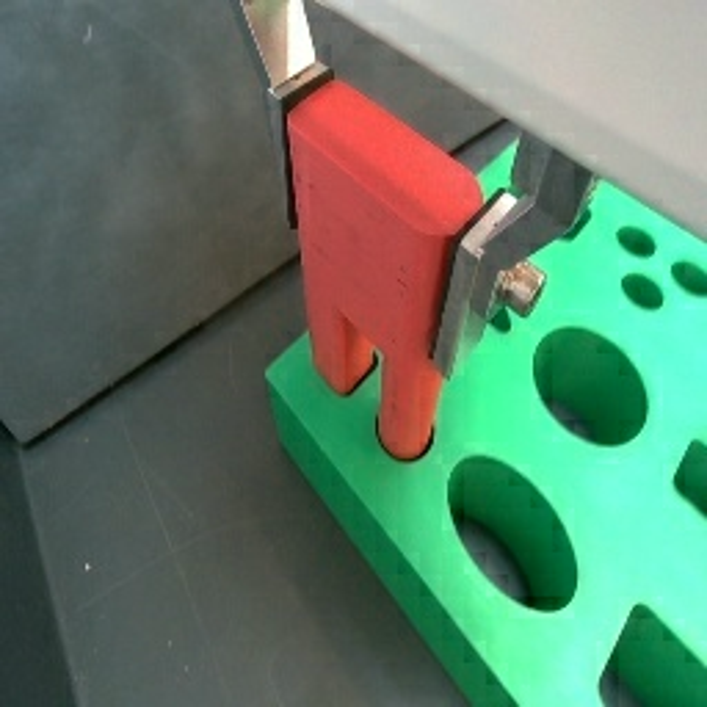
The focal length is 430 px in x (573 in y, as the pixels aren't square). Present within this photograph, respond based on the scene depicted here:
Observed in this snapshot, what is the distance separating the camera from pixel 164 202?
0.273 metres

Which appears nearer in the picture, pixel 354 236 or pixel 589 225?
pixel 354 236

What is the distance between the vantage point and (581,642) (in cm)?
15.7

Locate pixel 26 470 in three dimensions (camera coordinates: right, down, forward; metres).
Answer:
(-0.185, 0.050, 0.248)

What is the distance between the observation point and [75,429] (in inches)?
10.24

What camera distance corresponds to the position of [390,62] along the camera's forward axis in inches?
13.48

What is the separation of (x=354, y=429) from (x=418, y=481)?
0.111ft

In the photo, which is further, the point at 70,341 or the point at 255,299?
the point at 255,299

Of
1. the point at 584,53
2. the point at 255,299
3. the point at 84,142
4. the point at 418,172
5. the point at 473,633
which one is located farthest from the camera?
the point at 255,299

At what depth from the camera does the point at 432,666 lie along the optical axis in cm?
19.7

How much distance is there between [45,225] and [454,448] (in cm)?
24.4

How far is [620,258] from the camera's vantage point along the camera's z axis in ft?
0.816

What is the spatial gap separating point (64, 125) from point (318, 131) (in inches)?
7.86

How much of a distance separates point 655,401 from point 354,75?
258 mm

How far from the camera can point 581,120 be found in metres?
0.065

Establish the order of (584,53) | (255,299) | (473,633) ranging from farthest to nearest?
(255,299) → (473,633) → (584,53)

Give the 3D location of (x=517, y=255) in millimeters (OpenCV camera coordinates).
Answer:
(41, -18, 103)

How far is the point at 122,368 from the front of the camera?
270 millimetres

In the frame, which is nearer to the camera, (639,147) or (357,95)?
(639,147)

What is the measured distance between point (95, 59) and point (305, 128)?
19.7 cm

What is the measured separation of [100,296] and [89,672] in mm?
154

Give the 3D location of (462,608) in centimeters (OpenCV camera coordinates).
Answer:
(4.4, 7.2, 16.3)

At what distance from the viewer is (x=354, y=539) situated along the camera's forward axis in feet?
0.716
